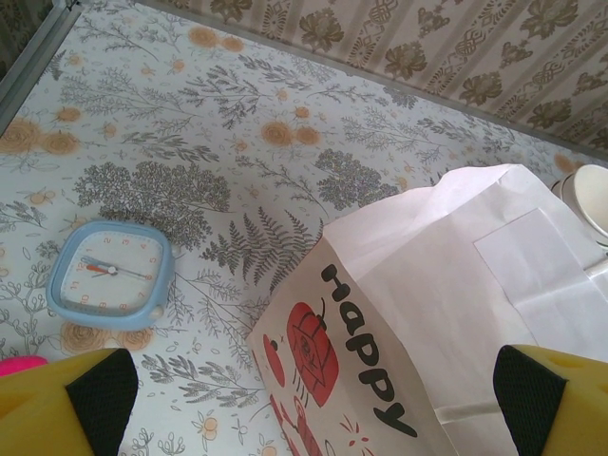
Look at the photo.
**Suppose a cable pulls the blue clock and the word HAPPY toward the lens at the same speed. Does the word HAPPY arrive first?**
yes

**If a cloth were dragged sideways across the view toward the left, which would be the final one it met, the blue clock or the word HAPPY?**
the blue clock

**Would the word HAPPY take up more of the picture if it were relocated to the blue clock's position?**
no

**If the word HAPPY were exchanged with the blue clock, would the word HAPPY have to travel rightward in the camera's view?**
no

